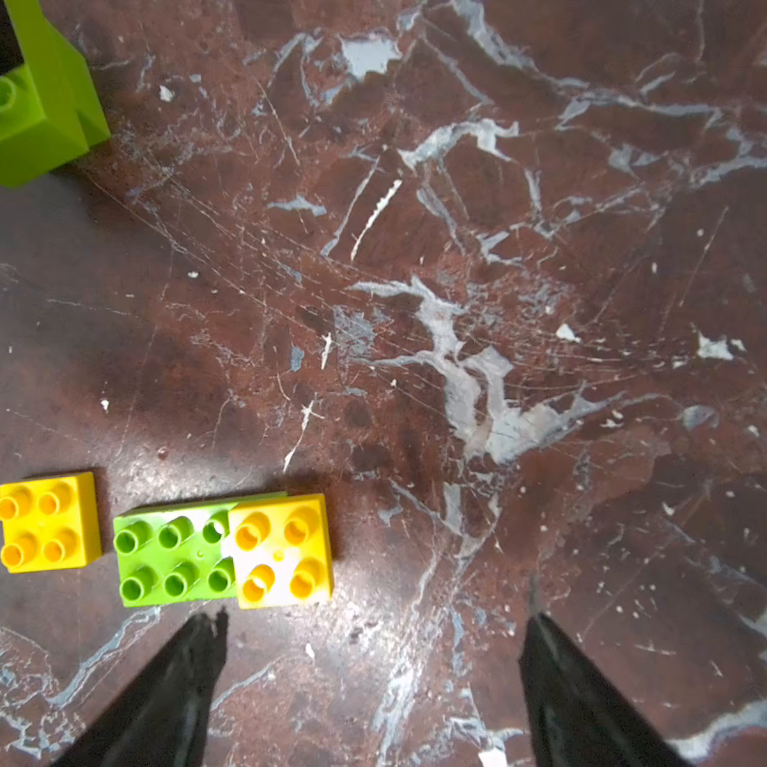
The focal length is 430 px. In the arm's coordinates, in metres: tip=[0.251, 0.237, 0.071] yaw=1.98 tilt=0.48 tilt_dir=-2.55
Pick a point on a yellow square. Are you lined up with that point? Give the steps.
Yellow square: at (45, 509)
Spot straight below the gripper: (385, 532)
Gap right in the picture ≈ -0.124 m
Gap up in the picture ≈ 0.008 m
Picture right, in the arm's axes = (cos(yaw), sin(yaw)) = (cos(1.98), sin(1.98)) = (-0.398, 0.917)
Picture up, in the arm's axes = (-sin(yaw), cos(yaw)) = (-0.917, -0.398)
Move = gap right × picture right + gap up × picture up = -0.124 × (-0.398, 0.917) + 0.008 × (-0.917, -0.398) = (0.042, -0.117) m
New position = tip + move = (0.251, 0.237) + (0.042, -0.117) = (0.293, 0.120) m
Length of the move = √(0.042² + (-0.117)²) = 0.124 m
Lined up (within 0.02 m)? 0.124 ≥ 0.02, so no
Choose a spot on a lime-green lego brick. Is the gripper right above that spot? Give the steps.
Lime-green lego brick: at (160, 550)
Spot straight below the gripper: (385, 532)
Gap right in the picture ≈ -0.080 m
Gap up in the picture ≈ -0.004 m
Picture right, in the arm's axes = (cos(yaw), sin(yaw)) = (cos(1.98), sin(1.98)) = (-0.398, 0.917)
Picture up, in the arm's axes = (-sin(yaw), cos(yaw)) = (-0.917, -0.398)
Move = gap right × picture right + gap up × picture up = -0.080 × (-0.398, 0.917) + (-0.004) × (-0.917, -0.398) = (0.036, -0.072) m
New position = tip + move = (0.251, 0.237) + (0.036, -0.072) = (0.287, 0.165) m
Length of the move = √(0.036² + (-0.072)²) = 0.080 m
Lined up (within 0.02 m)? 0.080 ≥ 0.02, so no
